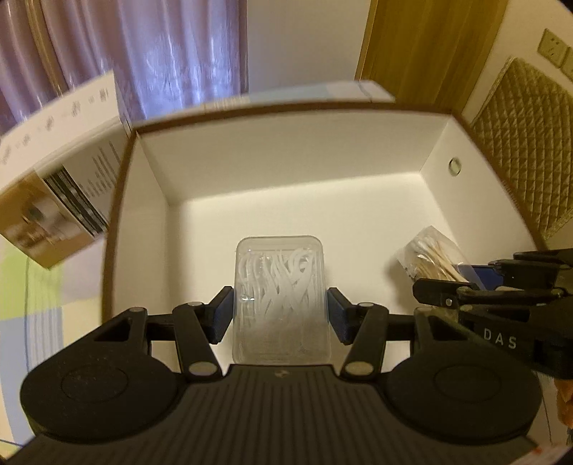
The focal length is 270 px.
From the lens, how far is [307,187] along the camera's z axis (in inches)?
12.28

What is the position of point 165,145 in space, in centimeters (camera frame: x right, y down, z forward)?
(-10.6, -7.5, 21.9)

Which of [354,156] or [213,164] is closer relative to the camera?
[213,164]

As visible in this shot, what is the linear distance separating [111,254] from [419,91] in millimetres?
720

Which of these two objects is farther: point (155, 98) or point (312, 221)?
point (155, 98)

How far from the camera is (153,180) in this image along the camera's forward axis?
0.239 meters

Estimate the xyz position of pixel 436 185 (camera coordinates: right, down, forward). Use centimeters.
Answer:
(20.3, -5.6, 30.7)

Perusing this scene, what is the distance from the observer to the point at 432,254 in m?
0.173

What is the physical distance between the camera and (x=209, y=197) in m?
0.298

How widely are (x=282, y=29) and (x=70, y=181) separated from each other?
77.9cm

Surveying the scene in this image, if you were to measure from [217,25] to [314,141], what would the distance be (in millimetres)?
1083

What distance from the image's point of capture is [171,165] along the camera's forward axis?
242 mm

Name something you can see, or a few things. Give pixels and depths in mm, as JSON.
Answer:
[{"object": "box", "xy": [287, 150], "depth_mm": 261}, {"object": "bag", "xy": [430, 258], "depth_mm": 172}]

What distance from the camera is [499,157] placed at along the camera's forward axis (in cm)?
56.2

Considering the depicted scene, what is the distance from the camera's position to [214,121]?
21.2 cm

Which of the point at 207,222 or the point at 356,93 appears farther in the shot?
the point at 356,93

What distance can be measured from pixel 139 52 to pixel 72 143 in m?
1.086

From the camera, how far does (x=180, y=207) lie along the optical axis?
28.9cm
